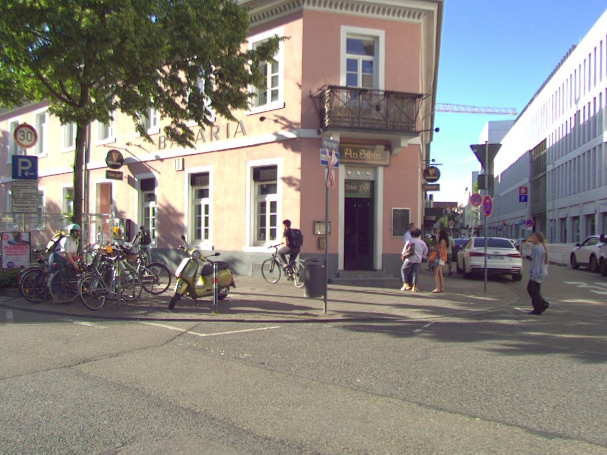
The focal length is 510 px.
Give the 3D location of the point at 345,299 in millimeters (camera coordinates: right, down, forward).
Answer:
(973, 1626, 12167)

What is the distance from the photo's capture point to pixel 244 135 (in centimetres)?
1629

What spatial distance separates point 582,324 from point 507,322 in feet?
4.23

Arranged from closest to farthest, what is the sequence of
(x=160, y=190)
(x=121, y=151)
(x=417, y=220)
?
(x=417, y=220) < (x=160, y=190) < (x=121, y=151)

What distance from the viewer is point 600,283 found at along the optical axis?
60.0 feet

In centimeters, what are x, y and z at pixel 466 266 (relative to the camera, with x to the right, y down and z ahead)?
(559, 132, 1828)

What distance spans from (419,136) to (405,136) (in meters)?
0.38

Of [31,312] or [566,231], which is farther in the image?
[566,231]

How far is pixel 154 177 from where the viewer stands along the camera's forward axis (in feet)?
62.6

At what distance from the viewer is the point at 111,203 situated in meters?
22.3

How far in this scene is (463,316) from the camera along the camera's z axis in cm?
1046

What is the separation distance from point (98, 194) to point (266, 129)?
981 cm

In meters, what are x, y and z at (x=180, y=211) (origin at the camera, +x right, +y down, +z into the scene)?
(-4.38, -0.57, 18.05)

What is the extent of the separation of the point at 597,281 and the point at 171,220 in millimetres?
15303

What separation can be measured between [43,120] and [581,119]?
37558mm

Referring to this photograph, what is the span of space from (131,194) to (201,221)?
4.12 m

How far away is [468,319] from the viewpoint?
10.1 m

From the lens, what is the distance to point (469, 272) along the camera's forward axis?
18.1 meters

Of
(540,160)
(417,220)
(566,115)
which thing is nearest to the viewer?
(417,220)

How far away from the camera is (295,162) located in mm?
15019

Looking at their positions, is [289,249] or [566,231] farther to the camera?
[566,231]

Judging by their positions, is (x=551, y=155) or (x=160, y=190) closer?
(x=160, y=190)

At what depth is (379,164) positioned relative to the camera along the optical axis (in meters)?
15.7
